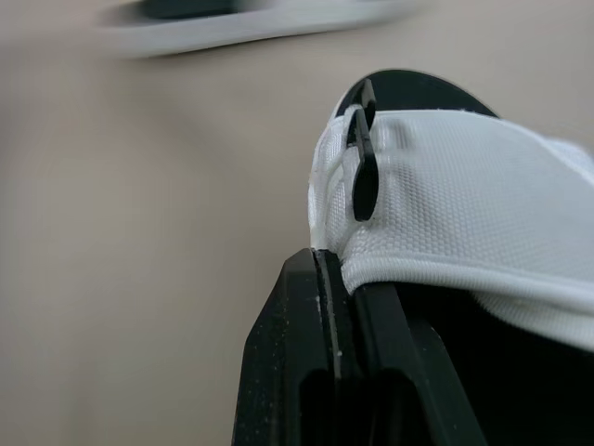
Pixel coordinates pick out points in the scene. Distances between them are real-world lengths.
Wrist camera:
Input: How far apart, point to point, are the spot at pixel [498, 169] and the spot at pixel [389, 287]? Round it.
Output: Looks like 4 cm.
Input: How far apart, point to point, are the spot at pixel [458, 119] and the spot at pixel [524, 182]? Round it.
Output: Looks like 3 cm.
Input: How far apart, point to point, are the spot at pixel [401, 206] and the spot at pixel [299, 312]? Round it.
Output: Looks like 3 cm.
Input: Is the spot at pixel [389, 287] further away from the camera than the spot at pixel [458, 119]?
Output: no
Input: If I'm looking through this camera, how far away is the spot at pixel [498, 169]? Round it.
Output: It's 8 cm away.
